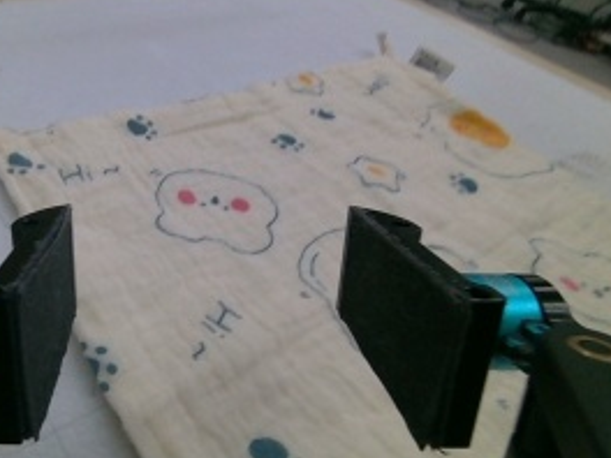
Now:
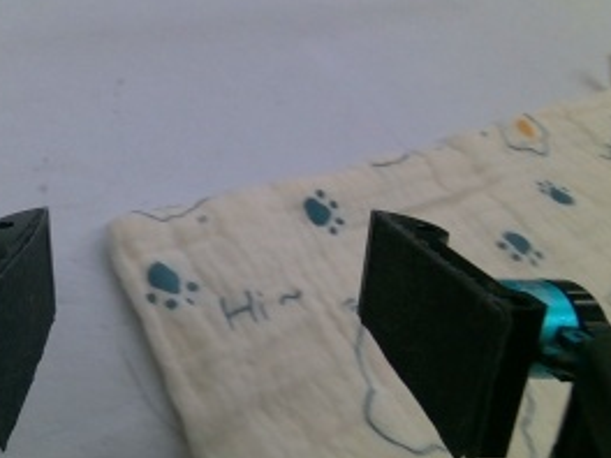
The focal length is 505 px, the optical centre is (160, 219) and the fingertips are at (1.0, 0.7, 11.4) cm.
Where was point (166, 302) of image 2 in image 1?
[20, 171]
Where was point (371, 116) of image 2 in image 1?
[185, 75]
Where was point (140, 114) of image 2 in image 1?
[11, 82]
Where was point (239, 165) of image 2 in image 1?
[81, 104]
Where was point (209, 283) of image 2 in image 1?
[52, 163]
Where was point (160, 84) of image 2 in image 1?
[28, 66]
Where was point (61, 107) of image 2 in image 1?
out of view
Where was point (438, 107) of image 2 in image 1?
[239, 69]
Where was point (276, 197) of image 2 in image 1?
[107, 120]
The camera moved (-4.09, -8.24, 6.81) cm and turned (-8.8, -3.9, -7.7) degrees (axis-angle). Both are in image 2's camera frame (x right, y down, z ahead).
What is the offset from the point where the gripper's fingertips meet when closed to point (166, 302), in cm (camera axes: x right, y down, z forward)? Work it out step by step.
Match in image 1: (20, 171)
Lens distortion: small
Corrected for the turn = (20, 171) rotated by (8.8, 3.9, 7.7) degrees = (66, 76)
Shift in y = 76 - 302 = -226 px
Pixels from centre = 76 - 219 = -143 px
Depth = (focal length × move down - pixels from centre × move ahead) / shift = (505 × (-8.24) - (-143) × 6.81) / (-226) = (-4161.2 - (-973.83)) / (-226) = -3187.37 / (-226) = 14.1 cm
Right of the camera = (x - centre x) × depth / focal length = (166 - 160) × 14.1 / 505 = 0.2 cm
Down from the camera = (y - centre y) × depth / focal length = (302 - 219) × 14.1 / 505 = 2.3 cm
From the fingertips = (right, down, depth) - fingertips = (0.2, 2.3, 14.1) - (1.0, 0.7, 11.4) = (-0.8, 1.6, 2.7) cm
Is that point where the fingertips would close? no
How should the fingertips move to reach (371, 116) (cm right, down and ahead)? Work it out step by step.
Match in image 1: (185, 75)
Lens distortion: small
Corrected for the turn = (185, 75) rotated by (8.8, 3.9, 7.7) degrees = (248, -7)
Shift in x = 248 - 371 = -123 px
Pixels from centre = 248 - 160 = 88 px
Depth = (focal length × move right - pixels from centre × move ahead) / shift = (505 × (-4.09) - 88 × 6.81) / (-123) = (-2065.45 - 599.28) / (-123) = -2664.73 / (-123) = 21.7 cm
Right of the camera = (x - centre x) × depth / focal length = (371 - 160) × 21.7 / 505 = 9.1 cm
Down from the camera = (y - centre y) × depth / focal length = (116 - 219) × 21.7 / 505 = -4.4 cm
From the fingertips = (right, down, depth) - fingertips = (9.1, -4.4, 21.7) - (1.0, 0.7, 11.4) = (8.1, -5.1, 10.3) cm
Is that point where the fingertips would close? no
